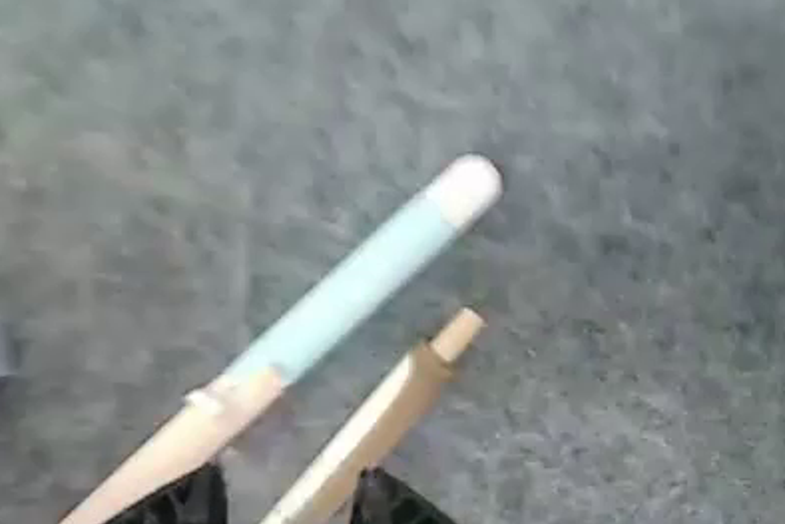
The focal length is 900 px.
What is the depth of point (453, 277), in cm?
20.2
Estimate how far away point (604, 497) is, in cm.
19.1
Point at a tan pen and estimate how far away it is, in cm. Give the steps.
Location: (415, 381)
Edge pixels: (297, 480), (334, 513)
Apparent size = sqrt((334 - 297)^2 + (513 - 480)^2) = 50 px
Real size ≈ 1.1 cm
Distance = focal length * real size / apparent size = 900 * 1.1 / 50 = 19.8 cm
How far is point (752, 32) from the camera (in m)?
0.197
